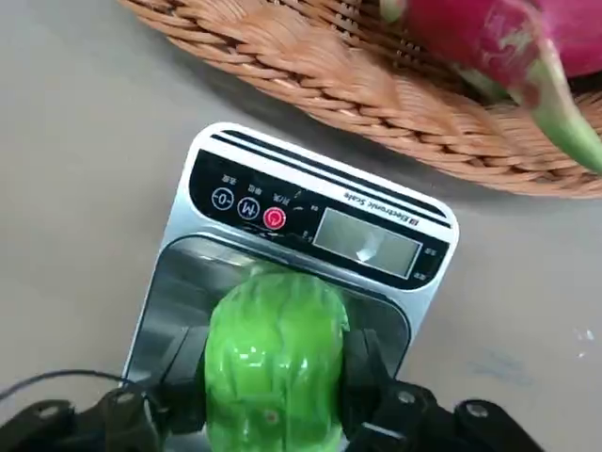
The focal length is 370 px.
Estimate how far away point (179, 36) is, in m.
0.137
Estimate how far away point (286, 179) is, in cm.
18.7
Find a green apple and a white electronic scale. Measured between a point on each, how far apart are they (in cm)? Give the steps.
Green apple: pixel (274, 353), depth ≈ 11.1 cm
White electronic scale: pixel (292, 245), depth ≈ 19.2 cm
Gap in the image plane ≈ 3.0 cm
Depth gap = 19.2 - 11.1 = 8.1 cm
Straight-line distance = sqrt(gap in the image plane^2 + depth gap^2) = sqrt(3.0^2 + 8.1^2) = 8.6 cm
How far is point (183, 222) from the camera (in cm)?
19.2
